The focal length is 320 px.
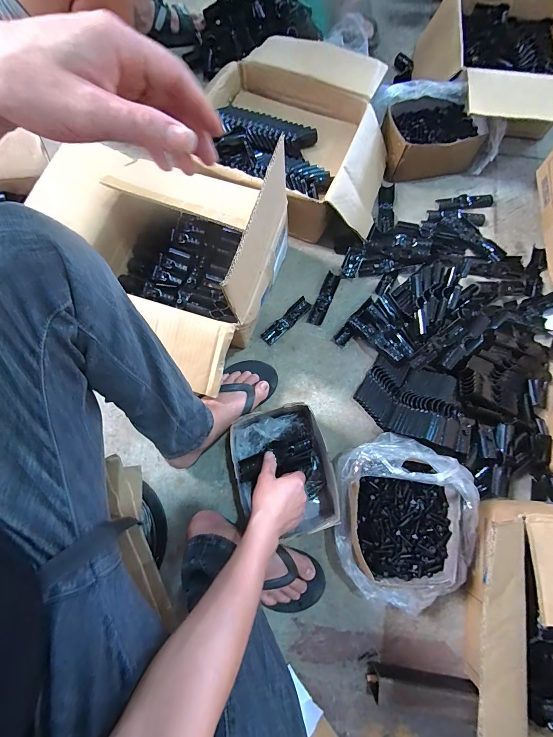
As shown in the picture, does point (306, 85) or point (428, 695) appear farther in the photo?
point (306, 85)

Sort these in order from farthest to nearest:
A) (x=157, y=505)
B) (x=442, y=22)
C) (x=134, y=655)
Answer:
(x=442, y=22)
(x=157, y=505)
(x=134, y=655)

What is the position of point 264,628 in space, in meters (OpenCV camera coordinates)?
(-0.015, 0.327, 0.402)

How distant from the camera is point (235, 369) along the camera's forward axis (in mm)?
655

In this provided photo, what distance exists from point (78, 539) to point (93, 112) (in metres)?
0.396

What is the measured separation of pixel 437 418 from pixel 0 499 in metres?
0.630

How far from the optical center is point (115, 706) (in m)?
0.303

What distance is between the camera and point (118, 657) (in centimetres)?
33.1

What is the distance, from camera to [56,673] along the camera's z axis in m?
0.297

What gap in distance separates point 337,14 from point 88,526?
50.16 inches

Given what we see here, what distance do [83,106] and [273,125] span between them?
24.87 inches

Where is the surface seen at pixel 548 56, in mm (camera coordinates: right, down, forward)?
(658, -755, 772)

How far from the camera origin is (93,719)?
0.289 meters

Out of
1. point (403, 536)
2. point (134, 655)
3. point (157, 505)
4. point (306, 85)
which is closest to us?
point (134, 655)

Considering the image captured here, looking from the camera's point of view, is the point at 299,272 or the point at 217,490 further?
the point at 299,272

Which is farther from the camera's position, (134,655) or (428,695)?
(428,695)

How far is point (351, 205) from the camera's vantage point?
0.653m

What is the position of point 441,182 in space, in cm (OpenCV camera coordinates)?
(40.8, -46.1, 79.0)

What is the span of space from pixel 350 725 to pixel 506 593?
0.364 m

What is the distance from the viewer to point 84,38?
7.08 inches

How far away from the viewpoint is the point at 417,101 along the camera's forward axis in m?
0.722

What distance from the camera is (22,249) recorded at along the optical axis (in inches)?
10.18

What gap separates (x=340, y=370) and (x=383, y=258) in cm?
27.2
